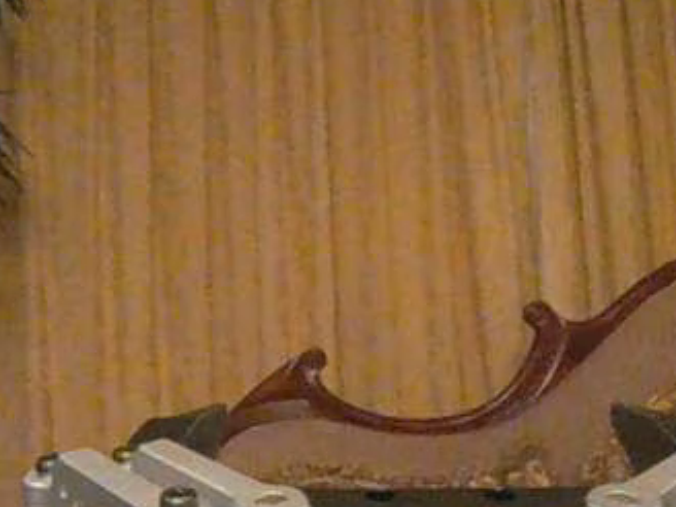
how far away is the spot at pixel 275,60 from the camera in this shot Approximately 8 feet
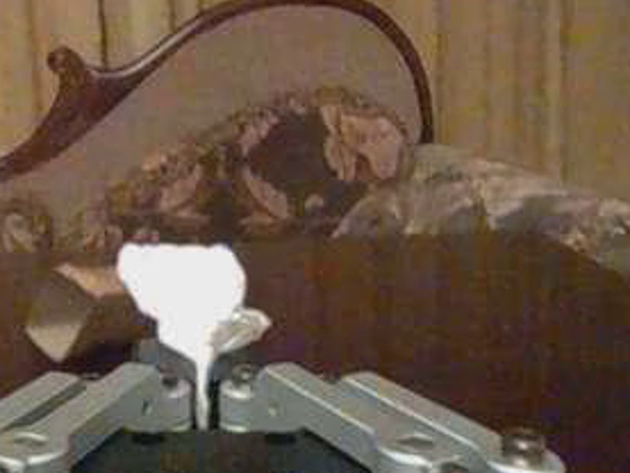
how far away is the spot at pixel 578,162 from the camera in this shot Approximately 9 feet
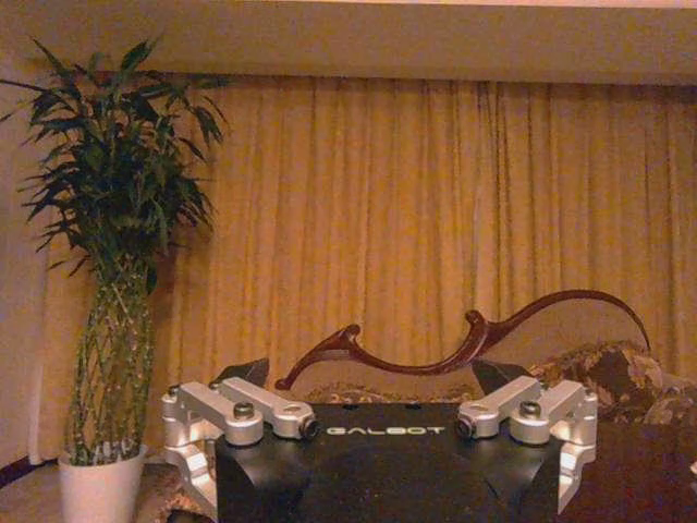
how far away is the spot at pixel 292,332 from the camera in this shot Approximately 8 feet
